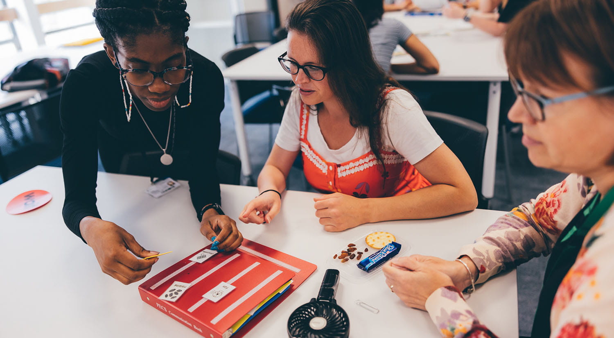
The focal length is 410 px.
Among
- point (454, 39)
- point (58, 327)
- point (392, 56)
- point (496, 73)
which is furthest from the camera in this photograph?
point (454, 39)

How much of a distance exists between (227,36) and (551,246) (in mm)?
5281

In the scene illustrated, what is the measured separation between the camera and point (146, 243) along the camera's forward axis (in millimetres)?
1139

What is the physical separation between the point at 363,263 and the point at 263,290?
0.23 m

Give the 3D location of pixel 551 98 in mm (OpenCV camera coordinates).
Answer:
(361, -103, 605)

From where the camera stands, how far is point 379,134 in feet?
4.09

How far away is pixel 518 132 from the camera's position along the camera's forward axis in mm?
3438

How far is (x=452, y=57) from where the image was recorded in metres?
2.58

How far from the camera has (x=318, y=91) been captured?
4.03ft

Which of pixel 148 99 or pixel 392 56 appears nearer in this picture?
pixel 148 99

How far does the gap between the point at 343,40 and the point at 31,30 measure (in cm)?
423

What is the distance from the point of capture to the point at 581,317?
0.54m

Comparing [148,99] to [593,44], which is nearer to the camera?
[593,44]

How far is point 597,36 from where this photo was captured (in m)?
0.54

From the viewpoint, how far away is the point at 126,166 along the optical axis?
5.27 feet

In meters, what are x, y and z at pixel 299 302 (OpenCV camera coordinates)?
(-0.02, 0.28, 0.86)

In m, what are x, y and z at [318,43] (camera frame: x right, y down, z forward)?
(0.03, -0.35, 1.16)

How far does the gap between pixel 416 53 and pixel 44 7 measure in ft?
12.9

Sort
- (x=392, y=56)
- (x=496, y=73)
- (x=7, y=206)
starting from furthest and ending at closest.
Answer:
(x=392, y=56) > (x=496, y=73) > (x=7, y=206)

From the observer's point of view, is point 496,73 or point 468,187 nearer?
point 468,187

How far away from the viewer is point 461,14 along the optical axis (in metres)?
3.72

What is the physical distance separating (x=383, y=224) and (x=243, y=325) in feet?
1.55

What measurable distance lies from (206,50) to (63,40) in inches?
68.3
